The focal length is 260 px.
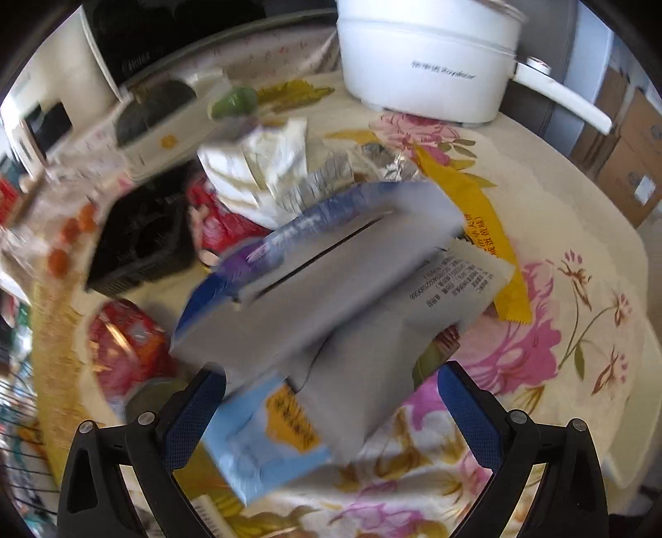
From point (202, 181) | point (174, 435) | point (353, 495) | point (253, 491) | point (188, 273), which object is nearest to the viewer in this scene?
point (174, 435)

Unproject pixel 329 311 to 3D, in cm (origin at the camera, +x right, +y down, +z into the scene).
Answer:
(-0.1, 0.6, 8.1)

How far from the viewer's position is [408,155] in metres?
0.20

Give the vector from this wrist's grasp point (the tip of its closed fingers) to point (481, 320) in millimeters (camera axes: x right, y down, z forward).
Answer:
(88, -19, 5)

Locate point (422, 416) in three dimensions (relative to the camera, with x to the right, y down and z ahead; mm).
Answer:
(48, 67, 119)

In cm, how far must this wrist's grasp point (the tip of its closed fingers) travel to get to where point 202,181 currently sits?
14.3

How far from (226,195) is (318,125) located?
202 millimetres

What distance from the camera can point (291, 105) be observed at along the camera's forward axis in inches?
10.46

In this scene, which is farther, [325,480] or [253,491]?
[325,480]

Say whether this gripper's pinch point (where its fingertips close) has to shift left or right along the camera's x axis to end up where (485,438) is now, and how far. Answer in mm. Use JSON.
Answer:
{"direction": "right", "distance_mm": 50}

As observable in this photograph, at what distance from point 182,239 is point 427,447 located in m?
0.20

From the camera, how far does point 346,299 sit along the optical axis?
8.1cm

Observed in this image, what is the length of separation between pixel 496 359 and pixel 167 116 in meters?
0.33

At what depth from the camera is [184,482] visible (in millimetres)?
106

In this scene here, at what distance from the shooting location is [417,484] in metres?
0.10

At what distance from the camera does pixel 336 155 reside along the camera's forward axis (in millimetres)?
106

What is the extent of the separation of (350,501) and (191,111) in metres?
0.31

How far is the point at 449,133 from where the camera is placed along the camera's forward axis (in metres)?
0.22

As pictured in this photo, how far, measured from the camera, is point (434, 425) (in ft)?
0.38

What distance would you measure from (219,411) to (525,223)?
248 mm

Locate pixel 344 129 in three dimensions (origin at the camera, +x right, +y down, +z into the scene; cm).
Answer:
(1.2, -16.8, 22.7)

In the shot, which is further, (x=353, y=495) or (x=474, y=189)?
(x=474, y=189)

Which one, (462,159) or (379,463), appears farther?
(462,159)

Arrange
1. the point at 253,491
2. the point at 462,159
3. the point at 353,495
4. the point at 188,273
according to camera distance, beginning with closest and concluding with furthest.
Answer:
the point at 253,491 → the point at 353,495 → the point at 188,273 → the point at 462,159

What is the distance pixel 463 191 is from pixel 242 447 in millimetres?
205

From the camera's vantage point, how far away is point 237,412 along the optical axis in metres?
0.10

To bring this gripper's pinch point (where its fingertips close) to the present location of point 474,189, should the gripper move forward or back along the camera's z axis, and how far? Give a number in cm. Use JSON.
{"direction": "forward", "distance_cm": 3.2}
